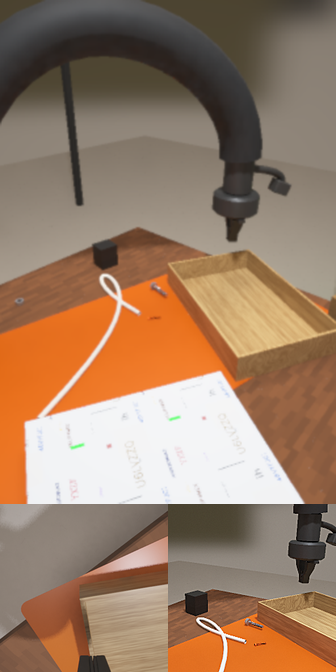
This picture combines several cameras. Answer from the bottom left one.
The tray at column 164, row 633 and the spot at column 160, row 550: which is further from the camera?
The tray at column 164, row 633.

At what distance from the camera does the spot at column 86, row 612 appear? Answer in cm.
12 cm.

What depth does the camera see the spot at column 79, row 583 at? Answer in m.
0.16 m.

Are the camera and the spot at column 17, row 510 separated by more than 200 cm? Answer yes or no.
No.

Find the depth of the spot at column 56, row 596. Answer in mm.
162 mm.

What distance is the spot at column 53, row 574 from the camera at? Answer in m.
1.11 m.

